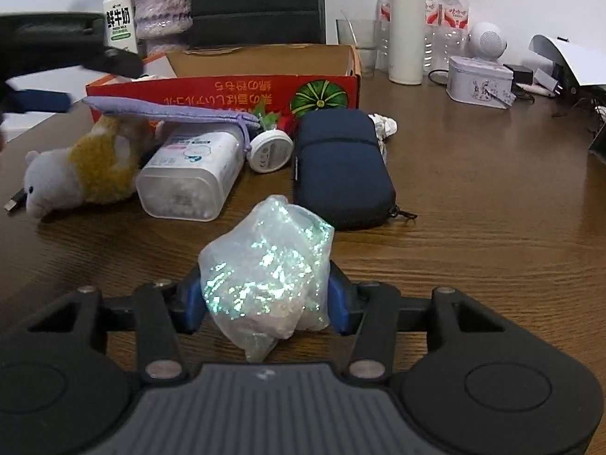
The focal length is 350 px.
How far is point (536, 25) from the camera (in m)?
0.52
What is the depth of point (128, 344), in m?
0.14
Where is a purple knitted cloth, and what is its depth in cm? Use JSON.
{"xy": [169, 114], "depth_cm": 26.1}
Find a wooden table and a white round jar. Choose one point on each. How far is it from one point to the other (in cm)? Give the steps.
Wooden table: at (476, 212), depth ≈ 23.2 cm
White round jar: at (269, 152), depth ≈ 28.6 cm
Gap in the image plane ≈ 16.6 cm
Depth gap = 28.6 − 23.2 = 5.4 cm
Straight-line distance = √(gap in the image plane² + depth gap²) = √(16.6² + 5.4²) = 17.5 cm
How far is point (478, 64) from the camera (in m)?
0.44
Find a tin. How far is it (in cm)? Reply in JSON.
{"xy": [479, 80], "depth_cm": 44.2}
